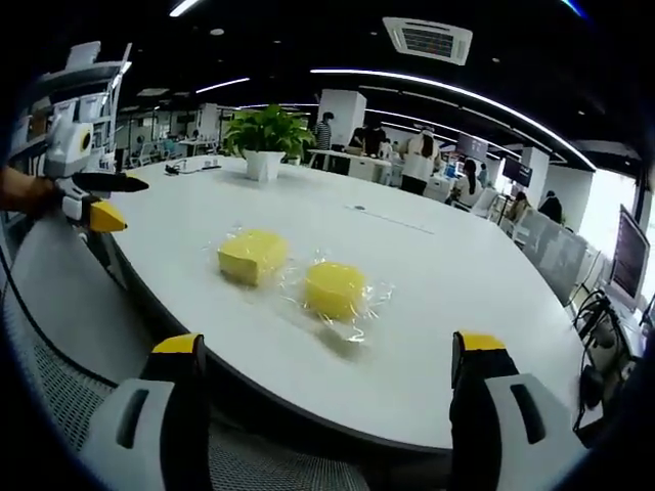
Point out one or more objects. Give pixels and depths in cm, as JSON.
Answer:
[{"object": "round yellow silicone block", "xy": [335, 288], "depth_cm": 24.7}, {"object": "large white oval table", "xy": [461, 297], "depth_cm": 32.2}, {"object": "potted green plant", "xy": [266, 138], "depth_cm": 74.1}, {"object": "rectangular yellow silicone block", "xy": [252, 254], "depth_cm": 28.2}]

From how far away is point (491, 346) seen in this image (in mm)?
74

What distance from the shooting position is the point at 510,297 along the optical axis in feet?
1.086

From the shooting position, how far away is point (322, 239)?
445 mm

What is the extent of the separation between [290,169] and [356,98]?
5.070m

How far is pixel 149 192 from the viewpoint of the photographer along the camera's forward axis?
59.1cm

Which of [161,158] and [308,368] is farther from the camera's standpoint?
[161,158]

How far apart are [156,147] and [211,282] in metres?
6.307

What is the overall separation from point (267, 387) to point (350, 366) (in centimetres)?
8.6

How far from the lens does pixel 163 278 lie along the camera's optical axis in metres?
0.251

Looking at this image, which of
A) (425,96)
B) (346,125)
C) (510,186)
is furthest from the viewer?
(346,125)

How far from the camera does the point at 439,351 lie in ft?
0.712

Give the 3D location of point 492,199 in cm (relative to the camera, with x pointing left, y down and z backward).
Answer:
(-209.1, -53.0, -213.8)

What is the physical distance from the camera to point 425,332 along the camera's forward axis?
24.6cm

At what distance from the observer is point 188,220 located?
0.436 metres

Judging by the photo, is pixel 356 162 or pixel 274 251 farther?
pixel 356 162

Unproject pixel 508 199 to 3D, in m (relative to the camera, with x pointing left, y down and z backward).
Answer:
(-2.805, -0.650, -2.470)

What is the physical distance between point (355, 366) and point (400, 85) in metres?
5.502
